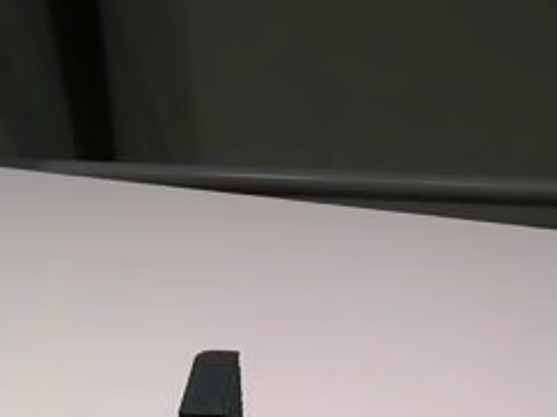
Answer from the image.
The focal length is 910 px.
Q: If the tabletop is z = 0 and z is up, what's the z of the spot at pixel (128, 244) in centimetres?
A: 0.0 centimeters
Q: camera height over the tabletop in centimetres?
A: 21.9 centimeters
